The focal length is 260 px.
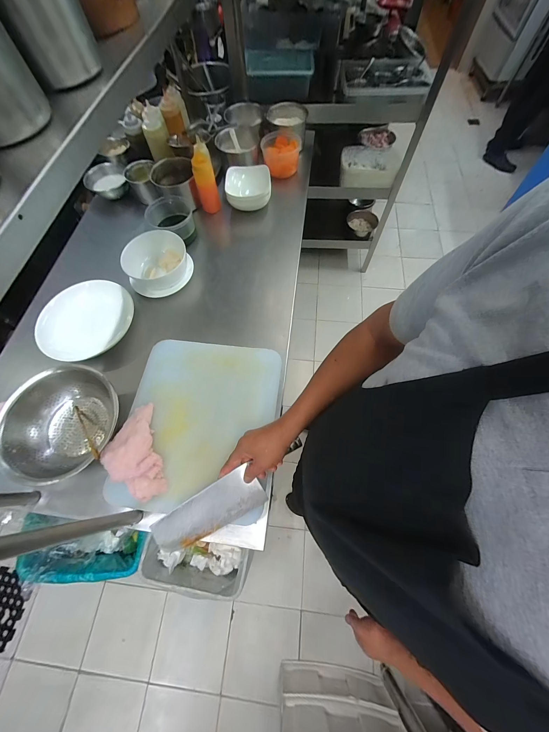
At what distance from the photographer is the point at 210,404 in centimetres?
63.0

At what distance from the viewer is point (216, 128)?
1.00 m

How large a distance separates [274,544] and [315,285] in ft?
5.08

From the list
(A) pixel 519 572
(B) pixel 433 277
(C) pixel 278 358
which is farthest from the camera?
(C) pixel 278 358

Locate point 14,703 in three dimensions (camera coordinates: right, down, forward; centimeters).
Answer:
(-100.8, 130.9, 100.6)

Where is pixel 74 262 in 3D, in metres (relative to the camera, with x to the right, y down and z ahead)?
(-0.737, -0.382, 0.956)

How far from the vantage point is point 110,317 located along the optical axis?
68.7 centimetres

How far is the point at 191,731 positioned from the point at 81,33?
190.8 centimetres

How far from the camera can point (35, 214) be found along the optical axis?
1.06 m

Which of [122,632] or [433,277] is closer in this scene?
[433,277]

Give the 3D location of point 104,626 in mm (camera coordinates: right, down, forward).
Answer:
(-723, 1109, 1104)

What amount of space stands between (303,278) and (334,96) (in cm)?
88.6

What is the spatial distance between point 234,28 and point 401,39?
92.6 cm

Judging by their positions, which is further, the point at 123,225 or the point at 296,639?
the point at 296,639

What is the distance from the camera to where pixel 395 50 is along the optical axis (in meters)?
1.18

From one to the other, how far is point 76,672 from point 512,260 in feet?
6.10

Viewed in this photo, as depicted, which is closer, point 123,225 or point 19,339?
point 19,339

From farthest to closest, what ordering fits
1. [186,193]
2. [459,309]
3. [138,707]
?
[138,707], [186,193], [459,309]

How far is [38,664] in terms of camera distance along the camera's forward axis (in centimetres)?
104.7

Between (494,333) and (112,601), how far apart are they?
5.437ft

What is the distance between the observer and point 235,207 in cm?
89.7

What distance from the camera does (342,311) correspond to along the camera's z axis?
1.82 meters

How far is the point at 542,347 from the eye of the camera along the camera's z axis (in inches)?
5.81
